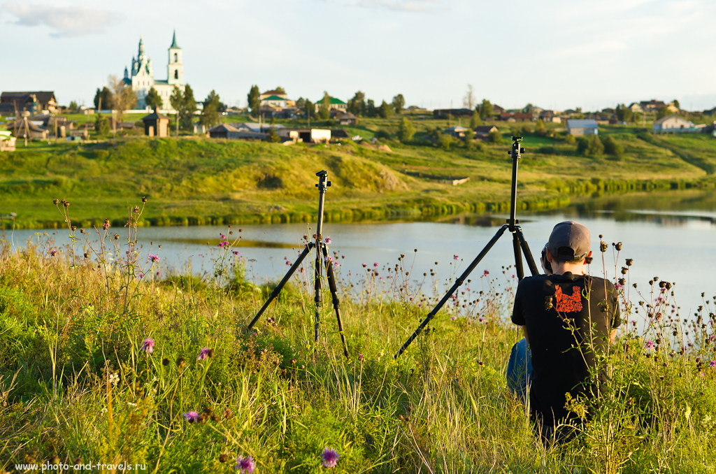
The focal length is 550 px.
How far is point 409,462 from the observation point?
270cm

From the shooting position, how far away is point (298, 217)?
1294 inches

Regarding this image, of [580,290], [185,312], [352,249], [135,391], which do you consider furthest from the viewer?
[352,249]

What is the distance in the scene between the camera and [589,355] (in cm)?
302

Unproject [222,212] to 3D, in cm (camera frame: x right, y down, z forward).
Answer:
(-802, -142, 3228)

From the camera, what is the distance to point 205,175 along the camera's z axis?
1556 inches

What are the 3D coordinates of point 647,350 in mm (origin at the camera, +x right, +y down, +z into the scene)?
(2302, 905, 4359)

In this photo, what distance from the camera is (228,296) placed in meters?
6.79

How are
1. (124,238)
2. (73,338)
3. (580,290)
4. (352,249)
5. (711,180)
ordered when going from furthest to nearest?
1. (711,180)
2. (352,249)
3. (124,238)
4. (73,338)
5. (580,290)

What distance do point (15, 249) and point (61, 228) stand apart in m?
20.9

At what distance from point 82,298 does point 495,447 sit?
11.7 ft

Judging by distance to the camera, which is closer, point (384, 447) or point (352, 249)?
point (384, 447)

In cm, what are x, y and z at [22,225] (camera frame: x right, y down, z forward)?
(-1565, -54, 2550)

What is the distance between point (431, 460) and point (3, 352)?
9.44ft

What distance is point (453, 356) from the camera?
430cm

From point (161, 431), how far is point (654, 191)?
200 feet

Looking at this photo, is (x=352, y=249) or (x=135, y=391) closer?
(x=135, y=391)

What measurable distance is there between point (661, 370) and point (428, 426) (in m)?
1.74

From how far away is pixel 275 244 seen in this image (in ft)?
78.4

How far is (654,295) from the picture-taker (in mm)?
12766

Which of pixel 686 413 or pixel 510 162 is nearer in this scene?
pixel 686 413

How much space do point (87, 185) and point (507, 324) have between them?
1362 inches

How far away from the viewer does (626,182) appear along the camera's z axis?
59.4m
